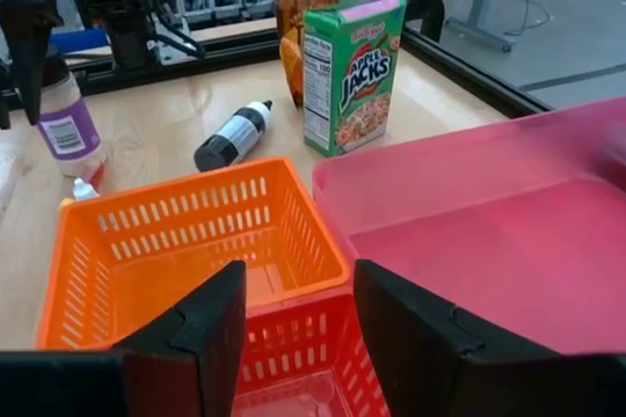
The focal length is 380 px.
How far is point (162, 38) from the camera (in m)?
0.501
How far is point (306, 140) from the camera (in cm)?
36.7
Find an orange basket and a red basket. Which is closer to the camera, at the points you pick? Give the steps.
Orange basket: at (148, 239), depth ~ 26.9 cm
Red basket: at (305, 377), depth ~ 20.4 cm
Compare the depths: 20.4 < 26.9
Answer: red basket
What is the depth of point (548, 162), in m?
0.282
